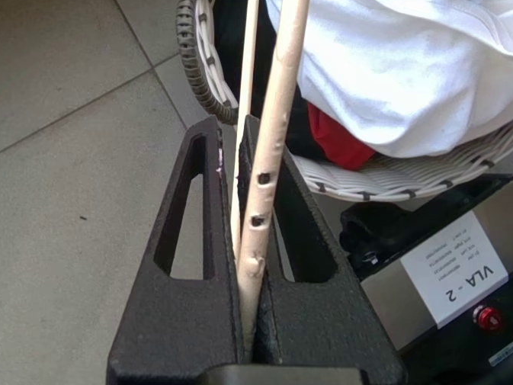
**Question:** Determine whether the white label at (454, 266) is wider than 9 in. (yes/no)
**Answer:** No.

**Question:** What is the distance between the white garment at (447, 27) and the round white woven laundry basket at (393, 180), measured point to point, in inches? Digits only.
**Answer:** 6.7

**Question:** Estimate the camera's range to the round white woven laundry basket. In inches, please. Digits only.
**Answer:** 19.6

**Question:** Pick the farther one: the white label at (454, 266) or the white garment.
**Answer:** white label

